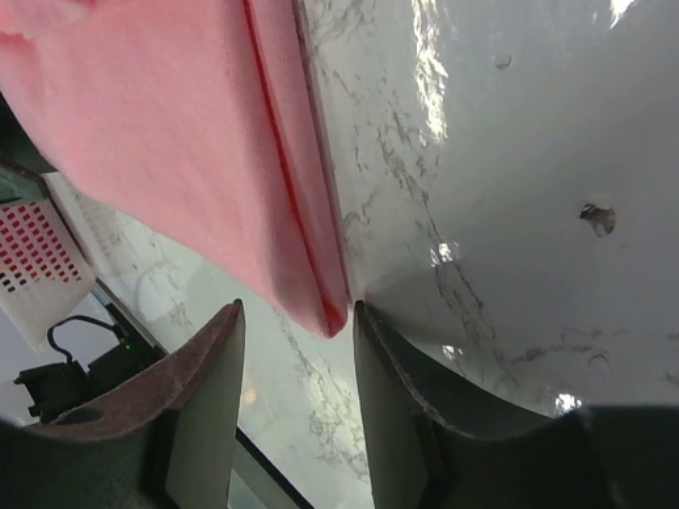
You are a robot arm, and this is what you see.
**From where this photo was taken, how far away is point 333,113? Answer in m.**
About 0.113 m from the camera.

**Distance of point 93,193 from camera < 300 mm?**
Yes.

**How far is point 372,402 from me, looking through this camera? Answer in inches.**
That's 4.3 in.

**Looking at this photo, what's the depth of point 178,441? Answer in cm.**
It's 7.0 cm away.

